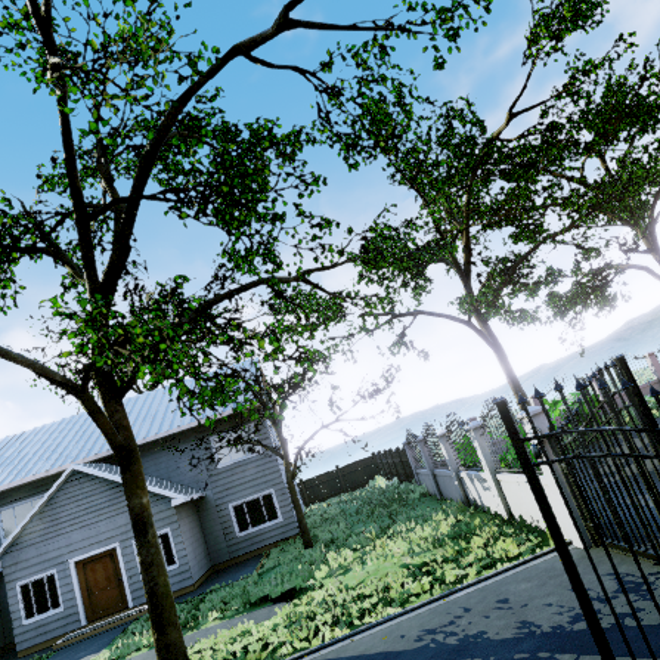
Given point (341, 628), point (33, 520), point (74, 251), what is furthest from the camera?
point (33, 520)

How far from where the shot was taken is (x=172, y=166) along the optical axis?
1329 centimetres

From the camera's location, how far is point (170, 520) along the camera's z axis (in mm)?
17360

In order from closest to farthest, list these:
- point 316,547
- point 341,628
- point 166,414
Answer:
1. point 341,628
2. point 316,547
3. point 166,414

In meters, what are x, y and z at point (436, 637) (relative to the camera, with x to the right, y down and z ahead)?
(1.60, 4.62, 6.88)

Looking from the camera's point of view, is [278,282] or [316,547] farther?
[316,547]

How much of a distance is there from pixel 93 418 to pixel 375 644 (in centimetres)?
671

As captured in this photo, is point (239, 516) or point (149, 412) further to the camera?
point (149, 412)

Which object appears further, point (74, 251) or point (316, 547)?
point (316, 547)

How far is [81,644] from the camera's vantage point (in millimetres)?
14659

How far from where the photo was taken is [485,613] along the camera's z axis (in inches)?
278

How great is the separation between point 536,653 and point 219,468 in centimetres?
1710

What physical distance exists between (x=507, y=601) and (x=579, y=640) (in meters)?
1.88

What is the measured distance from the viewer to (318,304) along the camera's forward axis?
19847 millimetres

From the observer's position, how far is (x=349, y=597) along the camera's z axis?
9890 millimetres

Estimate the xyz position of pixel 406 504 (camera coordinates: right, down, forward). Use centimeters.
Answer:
(313, 707, 1872)

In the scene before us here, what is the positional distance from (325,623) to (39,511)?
520 inches

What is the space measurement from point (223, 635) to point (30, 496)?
14244mm

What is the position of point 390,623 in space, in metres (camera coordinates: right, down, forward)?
(1.07, 5.17, 8.09)

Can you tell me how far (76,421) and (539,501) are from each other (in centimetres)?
2598

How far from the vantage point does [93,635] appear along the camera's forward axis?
15286 mm

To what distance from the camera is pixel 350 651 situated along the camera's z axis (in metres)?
7.51

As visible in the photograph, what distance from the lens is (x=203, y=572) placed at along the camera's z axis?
59.8 feet
